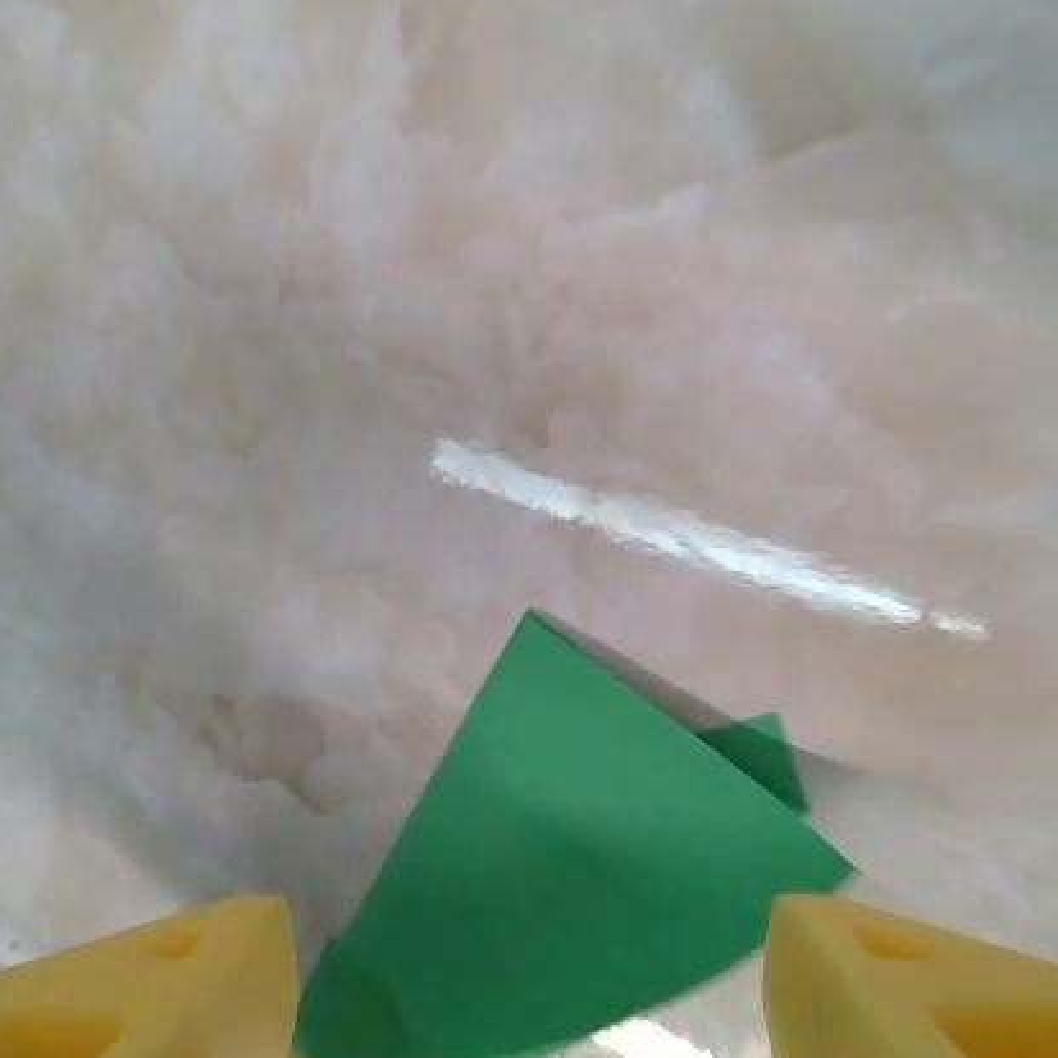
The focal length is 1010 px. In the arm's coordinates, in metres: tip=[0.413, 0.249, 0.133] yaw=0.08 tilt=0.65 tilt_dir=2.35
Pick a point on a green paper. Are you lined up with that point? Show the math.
Green paper: at (590, 859)
Where the gripper would land if it went straight down: (792, 750)
Error right in the image: about -0.044 m
Error up in the image: about -0.028 m
Image right, in the arm's axes = (cos(yaw), sin(yaw)) = (cos(0.08), sin(0.08)) = (0.997, 0.080)
Image up, in the arm's axes = (-sin(yaw), cos(yaw)) = (-0.080, 0.997)
Move = error right * image right + error up * image up = -0.044 * (0.997, 0.080) + (-0.028) * (-0.080, 0.997) = (-0.042, -0.031) m
Goal = tip + move = (0.413, 0.249) + (-0.042, -0.031) = (0.371, 0.218) m
Distance to move = sqrt((-0.042)^2 + (-0.031)^2) = 0.052 m
Lined up (within 0.02 m)? 0.052 >= 0.02, so no
